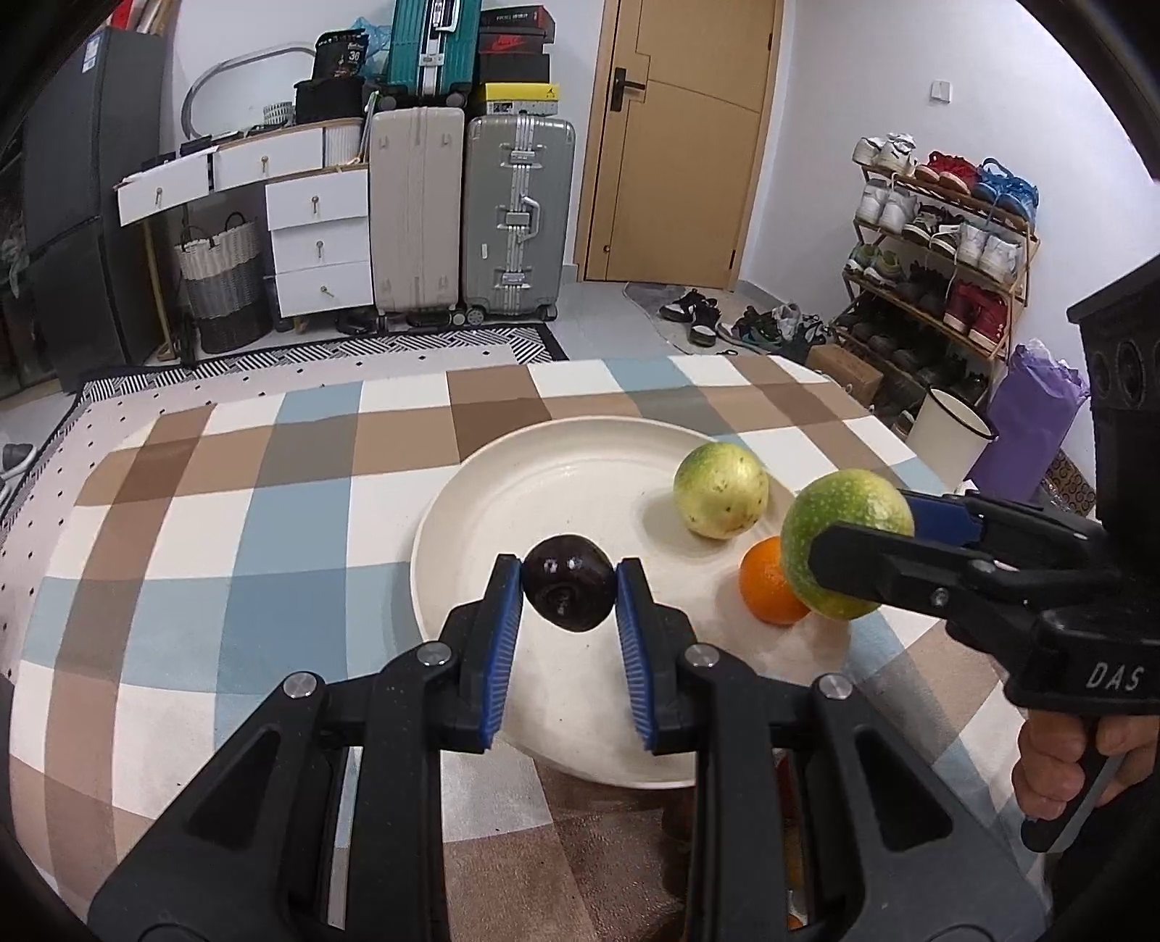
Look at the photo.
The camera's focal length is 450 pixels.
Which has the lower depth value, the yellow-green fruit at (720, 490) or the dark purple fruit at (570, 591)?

The nearer to the camera, of the yellow-green fruit at (720, 490) and the dark purple fruit at (570, 591), is the dark purple fruit.

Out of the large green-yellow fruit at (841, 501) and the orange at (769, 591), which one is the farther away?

Of the large green-yellow fruit at (841, 501) and the orange at (769, 591), the one sitting further away is the orange.

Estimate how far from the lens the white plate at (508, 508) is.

Relative to the camera, the white plate at (508, 508) sits at a depth of 26.6 cm.

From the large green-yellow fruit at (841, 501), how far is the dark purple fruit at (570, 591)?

The large green-yellow fruit at (841, 501) and the dark purple fruit at (570, 591) sit about 8.6 cm from each other.

